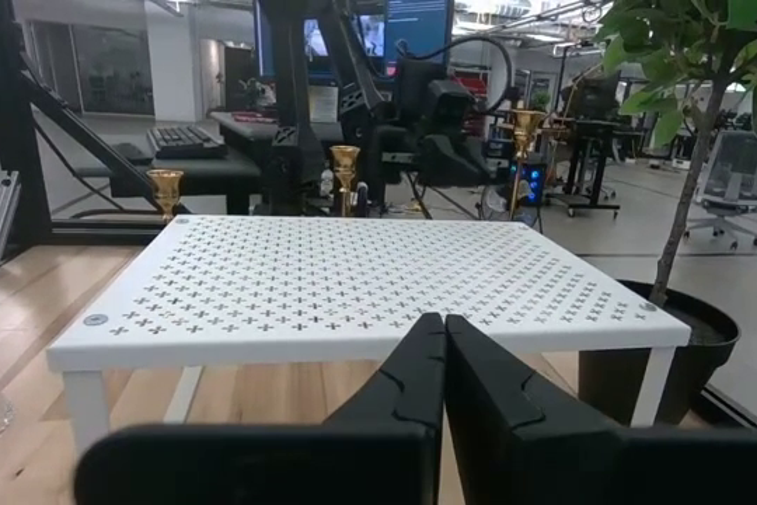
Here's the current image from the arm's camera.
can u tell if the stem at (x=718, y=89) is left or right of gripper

right

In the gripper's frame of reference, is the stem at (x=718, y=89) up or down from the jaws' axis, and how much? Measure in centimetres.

up by 5

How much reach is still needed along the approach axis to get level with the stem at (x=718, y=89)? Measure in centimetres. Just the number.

25

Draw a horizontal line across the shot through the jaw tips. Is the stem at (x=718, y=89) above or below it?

above

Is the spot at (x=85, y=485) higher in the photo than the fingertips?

no

